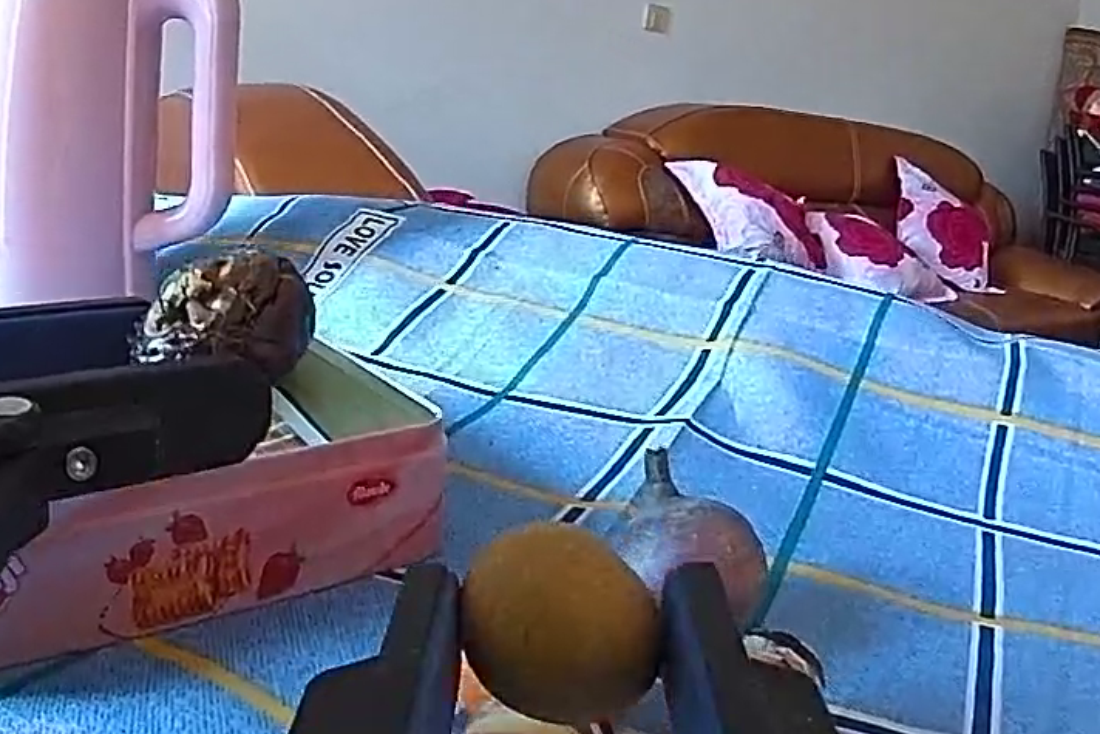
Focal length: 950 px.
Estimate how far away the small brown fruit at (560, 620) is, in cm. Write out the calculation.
Real span ≈ 2.5 cm
Opposite edges: (560, 523), (560, 722)
Span in the image = 722 − 523 = 199 px
Distance = focal length × real span / span in the image = 950 × 2.5 / 199 = 11.9 cm
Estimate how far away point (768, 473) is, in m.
0.39
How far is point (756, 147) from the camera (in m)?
2.88
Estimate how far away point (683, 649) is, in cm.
10.2
